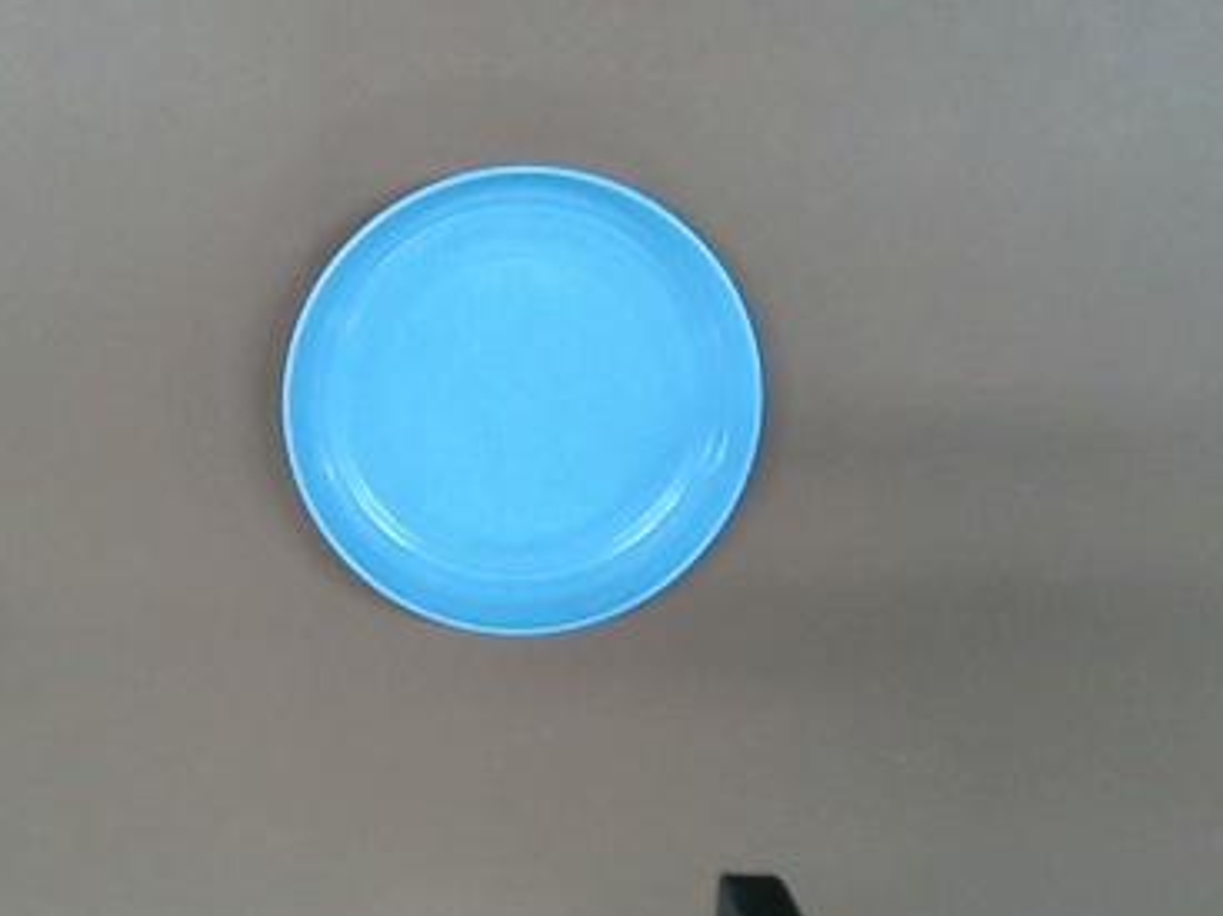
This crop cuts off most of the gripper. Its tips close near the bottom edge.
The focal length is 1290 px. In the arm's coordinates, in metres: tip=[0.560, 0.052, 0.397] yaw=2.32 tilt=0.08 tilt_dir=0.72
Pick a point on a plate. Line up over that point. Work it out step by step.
Plate: at (528, 351)
Going straight down, the gripper lands at: (401, 392)
Error right in the picture ≈ 0.054 m
Error up in the picture ≈ 0.017 m
Picture right, in the arm's axes = (cos(yaw), sin(yaw)) = (cos(2.32), sin(2.32)) = (-0.681, 0.732)
Picture up, in the arm's axes = (-sin(yaw), cos(yaw)) = (-0.732, -0.681)
Move = error right * picture right + error up * picture up = 0.054 * (-0.681, 0.732) + 0.017 * (-0.732, -0.681) = (-0.049, 0.028) m
Goal = tip + move = (0.560, 0.052) + (-0.049, 0.028) = (0.511, 0.080) m
Distance to move = sqrt((-0.049)^2 + 0.028^2) = 0.056 m
Already lined up (within 0.02 m)? 0.056 >= 0.02, so no
